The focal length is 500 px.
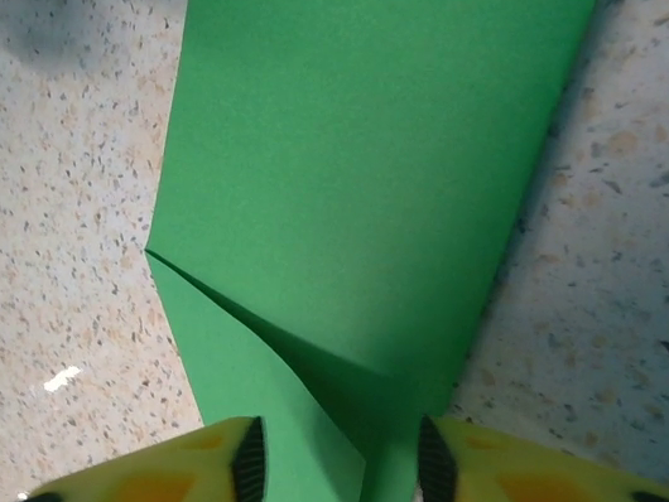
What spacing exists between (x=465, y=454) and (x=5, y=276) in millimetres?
204

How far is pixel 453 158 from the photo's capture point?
99mm

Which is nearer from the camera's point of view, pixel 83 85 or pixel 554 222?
pixel 554 222

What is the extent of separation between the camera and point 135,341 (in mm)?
160

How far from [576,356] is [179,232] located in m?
0.11

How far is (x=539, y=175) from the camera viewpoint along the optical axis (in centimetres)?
9.4

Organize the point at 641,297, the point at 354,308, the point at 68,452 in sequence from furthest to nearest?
the point at 68,452 > the point at 354,308 > the point at 641,297

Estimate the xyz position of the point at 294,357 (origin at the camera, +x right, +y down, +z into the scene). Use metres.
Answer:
(-0.010, 0.027, 0.124)

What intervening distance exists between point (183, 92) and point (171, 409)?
0.10 m

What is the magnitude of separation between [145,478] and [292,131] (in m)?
0.08

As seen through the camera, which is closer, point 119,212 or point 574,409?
point 574,409

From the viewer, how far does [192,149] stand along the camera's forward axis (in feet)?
0.46

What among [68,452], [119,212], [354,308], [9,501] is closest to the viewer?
[354,308]

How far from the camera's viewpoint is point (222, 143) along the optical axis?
13.3cm

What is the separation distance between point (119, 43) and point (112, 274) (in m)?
0.07

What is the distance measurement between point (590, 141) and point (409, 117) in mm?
35

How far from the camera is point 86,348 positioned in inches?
6.87

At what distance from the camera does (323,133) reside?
0.379ft

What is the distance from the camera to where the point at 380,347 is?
0.11 metres

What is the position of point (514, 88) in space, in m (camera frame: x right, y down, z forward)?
(0.033, -0.030, 0.092)

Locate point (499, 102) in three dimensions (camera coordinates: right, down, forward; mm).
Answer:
(31, -28, 94)

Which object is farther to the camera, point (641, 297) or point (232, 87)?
point (232, 87)

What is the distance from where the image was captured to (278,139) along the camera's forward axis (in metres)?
0.12
